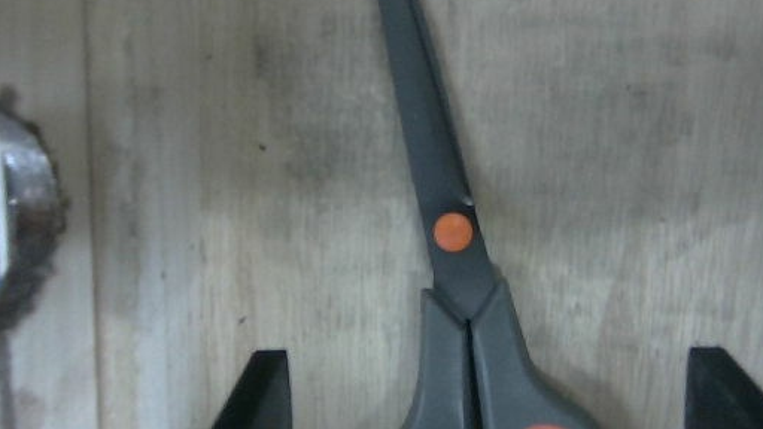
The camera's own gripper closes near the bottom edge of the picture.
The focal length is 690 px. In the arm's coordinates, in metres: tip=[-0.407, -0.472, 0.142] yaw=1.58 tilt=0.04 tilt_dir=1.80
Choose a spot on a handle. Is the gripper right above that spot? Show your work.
Handle: pixel (523, 407)
Spot straight below the gripper: (477, 393)
Gap right in the picture ≈ 0.011 m
Gap up in the picture ≈ -0.004 m
Picture right, in the arm's axes = (cos(yaw), sin(yaw)) = (cos(1.58), sin(1.58)) = (-0.009, 1.000)
Picture up, in the arm's axes = (-sin(yaw), cos(yaw)) = (-1.000, -0.009)
Move = gap right * picture right + gap up * picture up = 0.011 * (-0.009, 1.000) + (-0.004) * (-1.000, -0.009) = (0.004, 0.011) m
Target = tip + move = (-0.407, -0.472) + (0.004, 0.011) = (-0.403, -0.461) m
Length of the move = sqrt(0.004^2 + 0.011^2) = 0.012 m
Lined up (within 0.02 m)? 0.012 < 0.02, so yes
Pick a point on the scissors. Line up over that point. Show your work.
Scissors: pixel (483, 398)
Spot straight below the gripper: (477, 393)
Gap right in the picture ≈ 0.001 m
Gap up in the picture ≈ -0.002 m
Picture right, in the arm's axes = (cos(yaw), sin(yaw)) = (cos(1.58), sin(1.58)) = (-0.009, 1.000)
Picture up, in the arm's axes = (-sin(yaw), cos(yaw)) = (-1.000, -0.009)
Move = gap right * picture right + gap up * picture up = 0.001 * (-0.009, 1.000) + (-0.002) * (-1.000, -0.009) = (0.002, 0.001) m
Target = tip + move = (-0.407, -0.472) + (0.002, 0.001) = (-0.405, -0.471) m
Length of the move = sqrt(0.002^2 + 0.001^2) = 0.002 m
Already lined up (within 0.02 m)? 0.002 < 0.02, so yes
